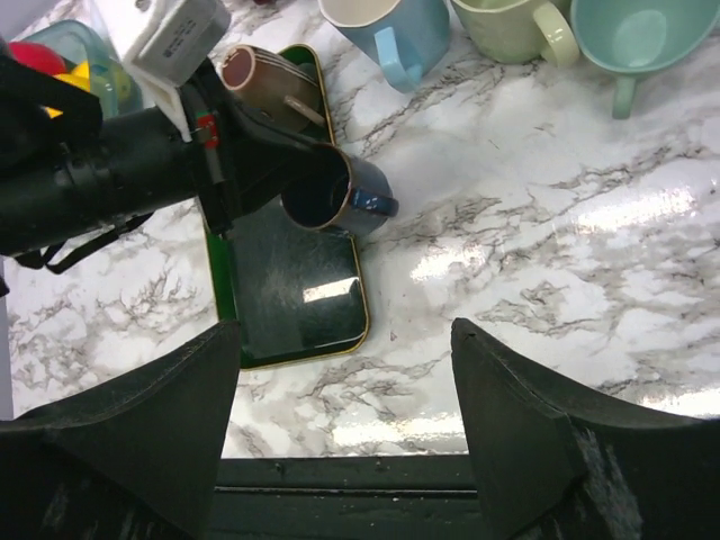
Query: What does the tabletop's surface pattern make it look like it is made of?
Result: It looks like marble, with grey veins on white.
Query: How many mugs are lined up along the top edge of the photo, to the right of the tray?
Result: Three mugs
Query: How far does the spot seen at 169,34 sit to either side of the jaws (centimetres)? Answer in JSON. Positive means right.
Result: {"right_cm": -7.4}
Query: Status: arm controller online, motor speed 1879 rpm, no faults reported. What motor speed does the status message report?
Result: 1879 rpm
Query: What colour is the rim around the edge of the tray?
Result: The tray's rim is a gold or yellowish colour.
